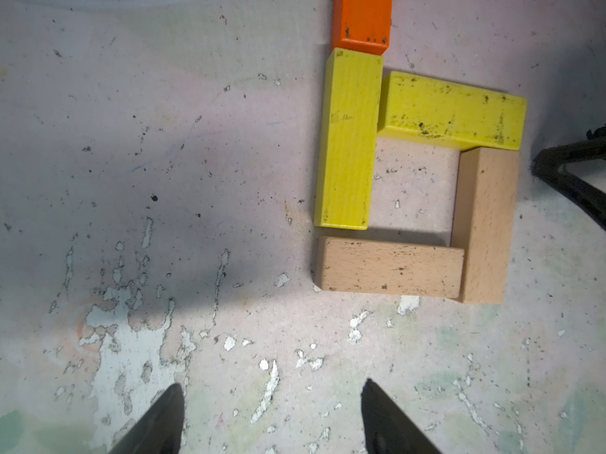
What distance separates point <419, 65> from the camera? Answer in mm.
170 mm
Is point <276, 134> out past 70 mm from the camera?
Yep
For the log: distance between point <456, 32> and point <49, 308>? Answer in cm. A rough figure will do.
28 cm
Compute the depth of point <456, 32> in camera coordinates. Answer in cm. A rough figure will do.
17 cm
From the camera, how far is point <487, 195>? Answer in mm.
170 mm
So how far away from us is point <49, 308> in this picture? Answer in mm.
121 mm
